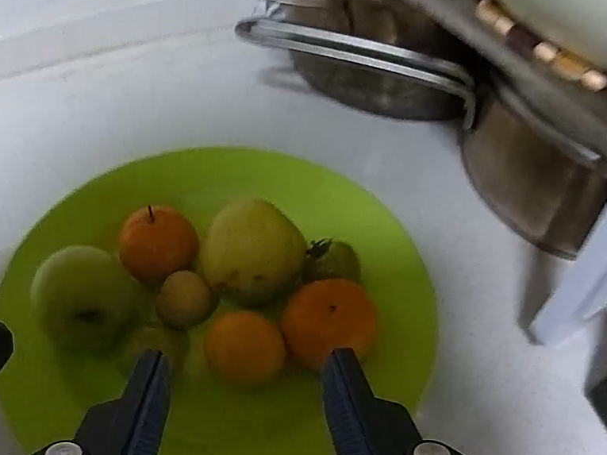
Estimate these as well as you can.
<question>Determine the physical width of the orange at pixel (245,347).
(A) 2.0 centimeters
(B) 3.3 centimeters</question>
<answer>B</answer>
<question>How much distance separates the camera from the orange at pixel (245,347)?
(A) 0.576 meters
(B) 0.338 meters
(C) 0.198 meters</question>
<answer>C</answer>
